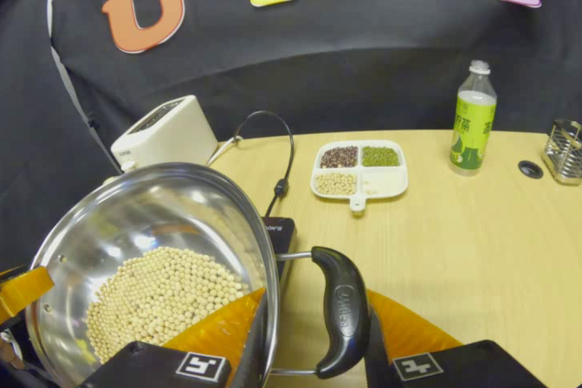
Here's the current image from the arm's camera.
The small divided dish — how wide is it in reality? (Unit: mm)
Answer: 164 mm
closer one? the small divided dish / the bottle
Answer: the bottle
